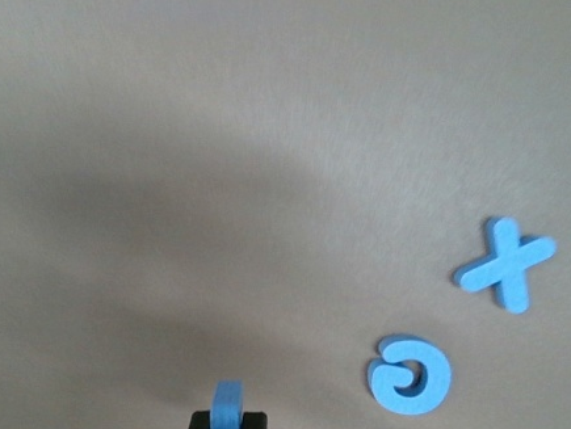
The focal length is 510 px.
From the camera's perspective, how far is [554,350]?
206 millimetres

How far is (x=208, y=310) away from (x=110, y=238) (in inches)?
1.91

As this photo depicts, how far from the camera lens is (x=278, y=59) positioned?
0.646 feet

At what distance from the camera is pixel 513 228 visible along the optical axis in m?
0.20

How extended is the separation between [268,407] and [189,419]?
0.110ft

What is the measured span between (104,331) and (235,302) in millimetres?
56

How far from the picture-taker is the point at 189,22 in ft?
0.64

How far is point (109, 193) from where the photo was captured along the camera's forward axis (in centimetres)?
19.9

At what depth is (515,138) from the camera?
201 millimetres

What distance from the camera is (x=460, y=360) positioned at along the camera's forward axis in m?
0.21

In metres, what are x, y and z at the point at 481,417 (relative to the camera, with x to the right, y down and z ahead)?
(0.081, 0.085, 0.208)

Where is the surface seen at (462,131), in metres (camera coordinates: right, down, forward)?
(0.068, -0.031, 0.200)

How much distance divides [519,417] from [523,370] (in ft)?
0.07

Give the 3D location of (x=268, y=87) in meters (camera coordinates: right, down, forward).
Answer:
(-0.007, -0.048, 0.198)

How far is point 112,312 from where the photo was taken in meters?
0.20

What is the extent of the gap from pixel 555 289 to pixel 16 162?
8.68 inches

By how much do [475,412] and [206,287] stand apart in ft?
0.40

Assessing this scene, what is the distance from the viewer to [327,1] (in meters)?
0.20
